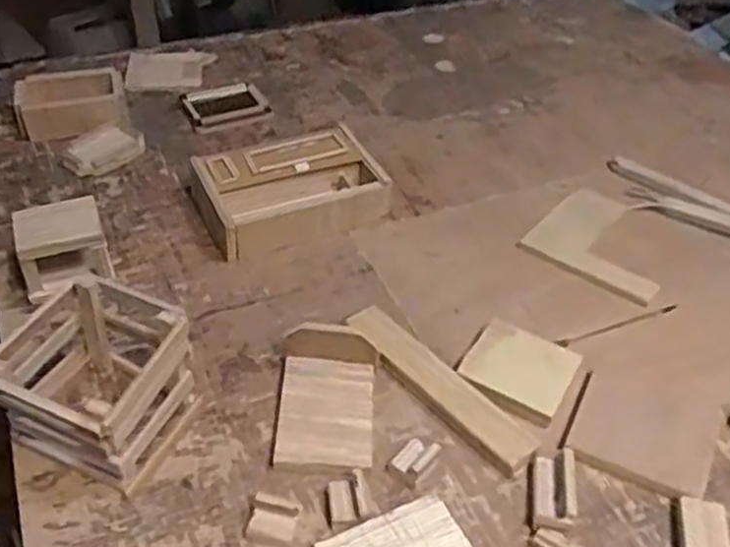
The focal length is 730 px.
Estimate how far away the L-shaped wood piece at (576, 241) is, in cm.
87.6
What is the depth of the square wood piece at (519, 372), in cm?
72.3
